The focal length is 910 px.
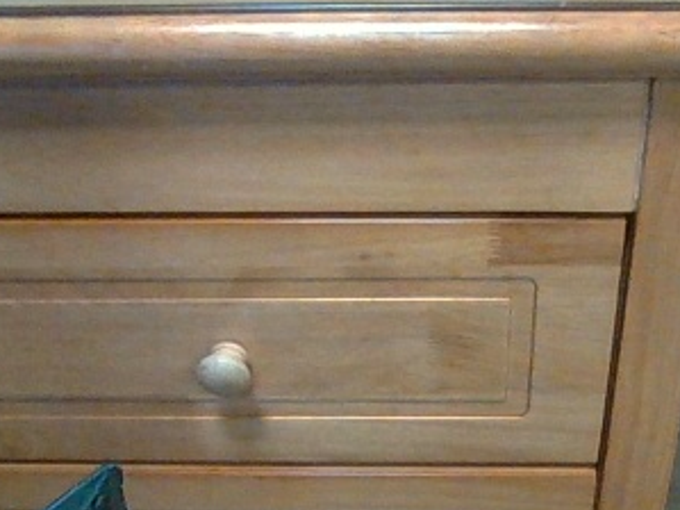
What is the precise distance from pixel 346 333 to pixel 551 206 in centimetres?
11.5

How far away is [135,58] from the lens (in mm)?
362

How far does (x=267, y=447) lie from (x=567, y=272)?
0.182m

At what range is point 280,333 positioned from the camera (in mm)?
437

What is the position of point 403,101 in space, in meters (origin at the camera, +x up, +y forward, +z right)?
(0.063, 0.373, 0.027)

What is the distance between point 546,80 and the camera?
36.1 centimetres

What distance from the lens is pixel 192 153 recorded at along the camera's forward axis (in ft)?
1.294

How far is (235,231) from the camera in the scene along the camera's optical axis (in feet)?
1.351

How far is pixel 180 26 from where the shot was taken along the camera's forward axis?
359 mm

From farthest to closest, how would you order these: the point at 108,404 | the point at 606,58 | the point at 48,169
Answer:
the point at 108,404 → the point at 48,169 → the point at 606,58

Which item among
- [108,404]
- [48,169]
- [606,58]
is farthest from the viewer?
[108,404]

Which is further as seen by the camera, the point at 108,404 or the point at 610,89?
the point at 108,404

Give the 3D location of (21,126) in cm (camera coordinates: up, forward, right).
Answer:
(5.4, 39.5, -13.4)

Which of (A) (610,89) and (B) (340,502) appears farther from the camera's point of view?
(B) (340,502)

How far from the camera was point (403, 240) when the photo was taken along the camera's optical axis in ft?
1.335

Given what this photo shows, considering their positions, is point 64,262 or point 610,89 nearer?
point 610,89

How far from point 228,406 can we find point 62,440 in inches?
3.66

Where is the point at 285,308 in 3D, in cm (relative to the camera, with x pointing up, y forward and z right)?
(-2.5, 43.0, -2.5)

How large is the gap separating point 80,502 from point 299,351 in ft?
1.154

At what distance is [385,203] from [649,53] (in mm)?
126

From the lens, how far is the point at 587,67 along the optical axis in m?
0.350

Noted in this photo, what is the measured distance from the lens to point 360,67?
358mm

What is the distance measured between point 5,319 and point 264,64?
18.9 centimetres
